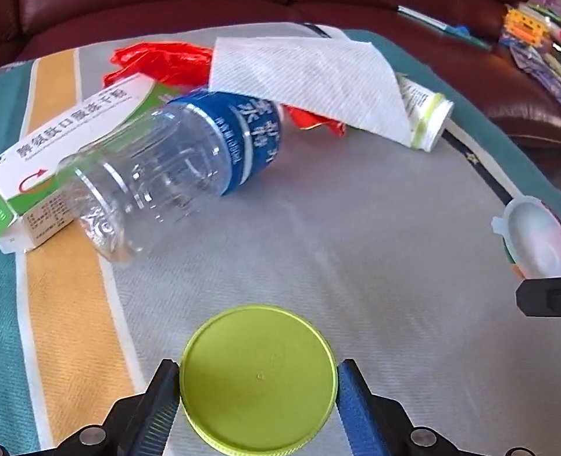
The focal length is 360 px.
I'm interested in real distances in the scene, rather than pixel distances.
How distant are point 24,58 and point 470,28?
149.5cm

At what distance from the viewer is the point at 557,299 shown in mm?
129

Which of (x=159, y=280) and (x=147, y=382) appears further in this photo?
(x=159, y=280)

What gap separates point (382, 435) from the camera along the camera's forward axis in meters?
0.072

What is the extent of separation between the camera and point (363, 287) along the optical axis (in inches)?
7.62

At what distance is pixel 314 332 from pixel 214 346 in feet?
0.117

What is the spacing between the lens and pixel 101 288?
0.166 meters

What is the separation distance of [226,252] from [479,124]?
1.139ft

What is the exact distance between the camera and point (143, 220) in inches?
5.99

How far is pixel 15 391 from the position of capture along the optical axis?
120 millimetres

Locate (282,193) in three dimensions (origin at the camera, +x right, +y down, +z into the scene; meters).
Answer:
(0.002, -0.022, 0.230)

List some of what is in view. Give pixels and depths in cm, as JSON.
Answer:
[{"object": "green lid", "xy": [258, 383], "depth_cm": 11.0}]

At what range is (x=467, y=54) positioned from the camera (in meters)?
0.800

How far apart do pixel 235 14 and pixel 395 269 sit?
718mm

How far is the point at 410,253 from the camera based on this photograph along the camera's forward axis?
0.216m

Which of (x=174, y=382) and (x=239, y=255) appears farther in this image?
(x=239, y=255)

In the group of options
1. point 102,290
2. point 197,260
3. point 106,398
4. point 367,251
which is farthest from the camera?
point 367,251

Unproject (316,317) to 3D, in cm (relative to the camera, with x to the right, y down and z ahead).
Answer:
(1.9, 4.5, 17.7)
